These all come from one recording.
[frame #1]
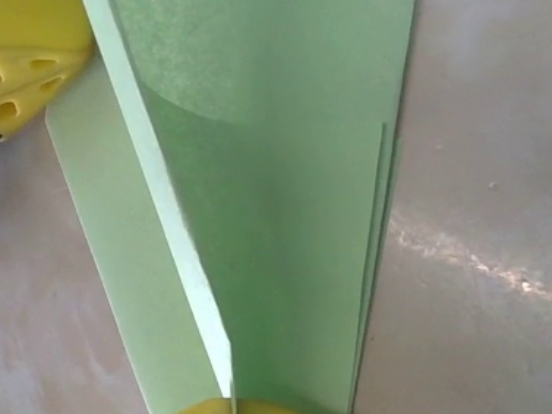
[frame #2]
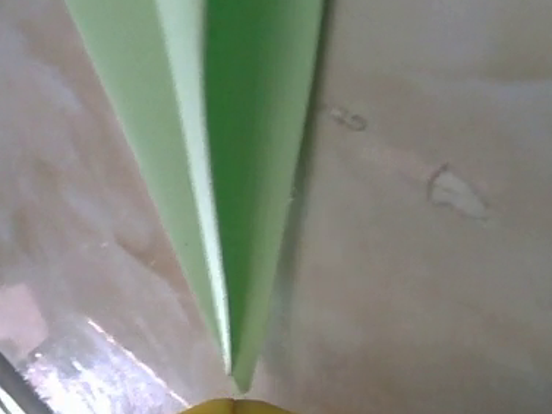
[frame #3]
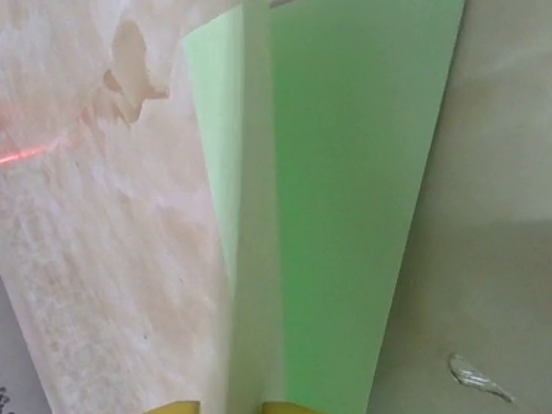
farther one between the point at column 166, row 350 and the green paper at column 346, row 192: point at column 166, row 350
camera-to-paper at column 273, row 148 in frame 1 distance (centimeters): 10.6
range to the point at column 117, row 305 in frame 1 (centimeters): 12.2
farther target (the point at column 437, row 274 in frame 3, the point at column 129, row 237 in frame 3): point at column 129, row 237 in frame 3
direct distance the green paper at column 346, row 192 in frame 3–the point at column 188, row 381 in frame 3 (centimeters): 14.5
